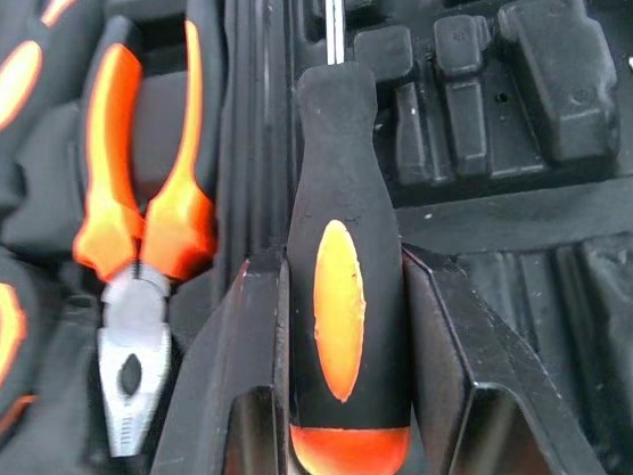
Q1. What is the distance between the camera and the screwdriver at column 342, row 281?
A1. 7.8 cm.

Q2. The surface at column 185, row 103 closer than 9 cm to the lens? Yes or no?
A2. No.

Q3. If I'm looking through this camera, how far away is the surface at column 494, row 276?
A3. 11.2 cm.

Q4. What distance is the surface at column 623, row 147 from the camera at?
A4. 12.3 cm.

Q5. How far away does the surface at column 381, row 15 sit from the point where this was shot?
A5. 15.1 cm.

